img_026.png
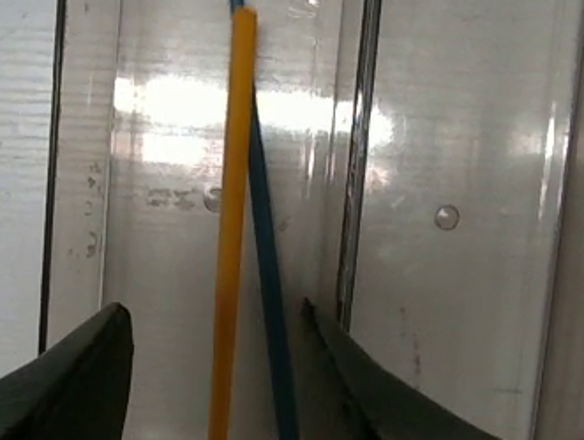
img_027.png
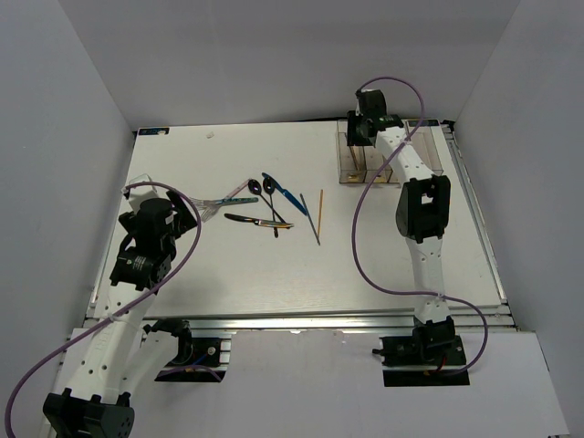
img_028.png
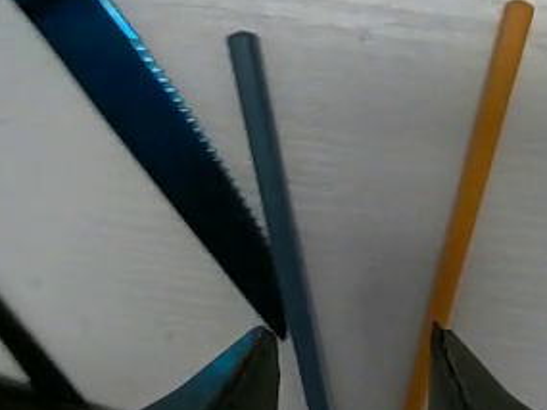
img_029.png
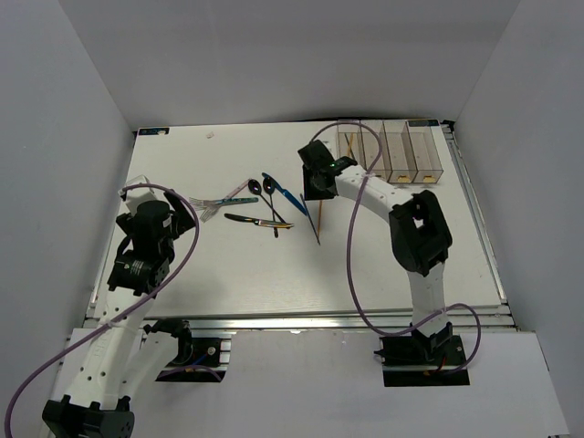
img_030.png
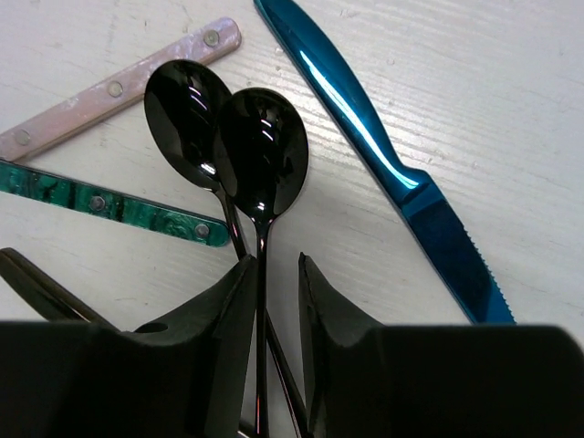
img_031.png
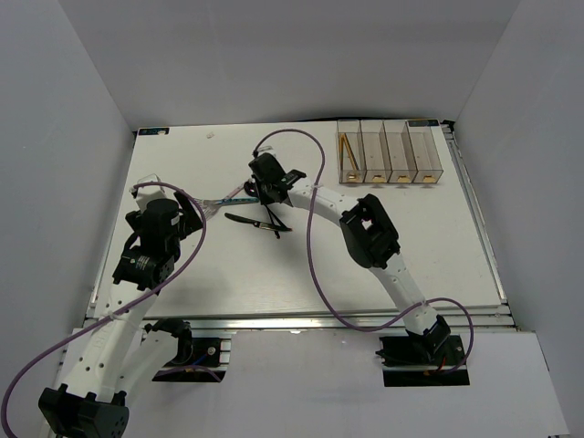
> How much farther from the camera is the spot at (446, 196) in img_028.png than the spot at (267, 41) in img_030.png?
1.8 inches
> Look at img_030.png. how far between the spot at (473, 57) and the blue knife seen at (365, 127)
2.1 inches
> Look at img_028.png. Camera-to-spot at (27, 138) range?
8.4 inches
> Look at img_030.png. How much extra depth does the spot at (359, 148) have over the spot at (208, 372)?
3.2 inches
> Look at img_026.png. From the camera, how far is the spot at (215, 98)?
9.2 inches
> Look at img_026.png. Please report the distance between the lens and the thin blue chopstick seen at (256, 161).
9.2 inches
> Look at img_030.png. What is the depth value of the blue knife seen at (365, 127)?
5.9 inches
